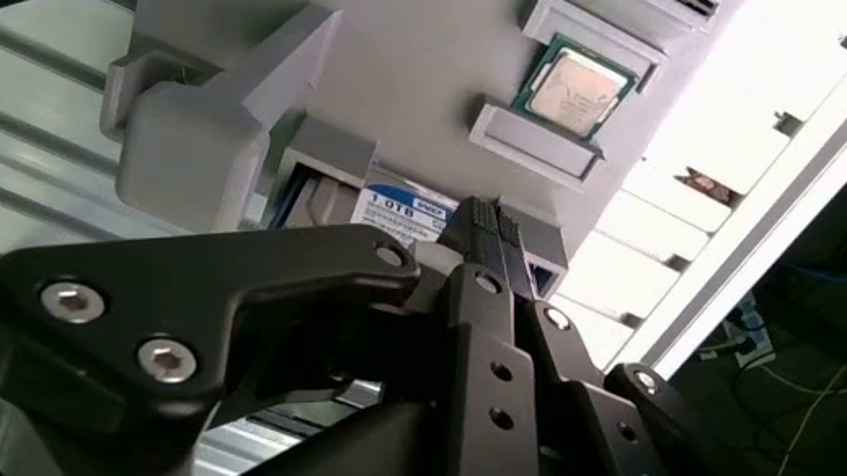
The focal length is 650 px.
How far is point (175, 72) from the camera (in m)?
0.266
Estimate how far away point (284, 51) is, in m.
0.199
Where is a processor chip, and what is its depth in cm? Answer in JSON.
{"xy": [573, 93], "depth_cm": 26.3}
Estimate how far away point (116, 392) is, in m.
0.066
